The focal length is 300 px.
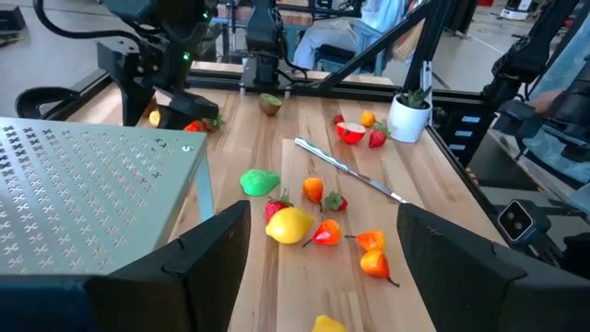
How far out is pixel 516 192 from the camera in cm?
191.6

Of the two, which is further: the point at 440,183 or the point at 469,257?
the point at 440,183

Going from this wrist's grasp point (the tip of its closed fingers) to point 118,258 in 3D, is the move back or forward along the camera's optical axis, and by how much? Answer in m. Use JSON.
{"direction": "forward", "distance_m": 0.058}

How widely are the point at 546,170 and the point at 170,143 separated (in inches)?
101.10

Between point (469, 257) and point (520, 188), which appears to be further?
point (520, 188)

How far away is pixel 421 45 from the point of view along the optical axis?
2.195 feet

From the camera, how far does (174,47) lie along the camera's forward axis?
1.218ft

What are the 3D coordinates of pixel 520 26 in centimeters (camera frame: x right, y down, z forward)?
(383.4, -243.4, 505.5)

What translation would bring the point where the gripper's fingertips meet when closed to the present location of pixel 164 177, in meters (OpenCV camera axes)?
(-0.111, -0.012, 0.118)

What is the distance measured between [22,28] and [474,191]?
5049mm

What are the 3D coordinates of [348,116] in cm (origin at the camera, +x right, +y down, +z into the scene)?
(11.5, -11.6, 67.3)

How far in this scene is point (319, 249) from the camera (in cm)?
37.4

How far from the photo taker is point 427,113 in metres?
0.572

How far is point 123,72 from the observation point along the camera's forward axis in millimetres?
358

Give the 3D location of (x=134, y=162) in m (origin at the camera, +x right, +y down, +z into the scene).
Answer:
(-0.131, -0.004, 0.238)

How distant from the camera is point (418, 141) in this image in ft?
2.016

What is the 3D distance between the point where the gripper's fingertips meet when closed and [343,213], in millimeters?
326

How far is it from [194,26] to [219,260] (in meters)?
0.380

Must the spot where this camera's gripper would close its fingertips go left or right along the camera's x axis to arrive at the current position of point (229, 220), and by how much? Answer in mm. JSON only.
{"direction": "left", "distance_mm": 30}

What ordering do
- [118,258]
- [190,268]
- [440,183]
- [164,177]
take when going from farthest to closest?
1. [440,183]
2. [164,177]
3. [118,258]
4. [190,268]

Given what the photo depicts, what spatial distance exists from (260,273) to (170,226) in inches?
6.62

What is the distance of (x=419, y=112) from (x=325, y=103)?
0.229 m

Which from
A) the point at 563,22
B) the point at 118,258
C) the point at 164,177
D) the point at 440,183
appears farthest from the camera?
the point at 563,22

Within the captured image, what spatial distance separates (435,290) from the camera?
83 mm

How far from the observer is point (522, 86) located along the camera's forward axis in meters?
0.787

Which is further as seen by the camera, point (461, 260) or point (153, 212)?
point (153, 212)

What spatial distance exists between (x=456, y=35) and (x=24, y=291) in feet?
19.625
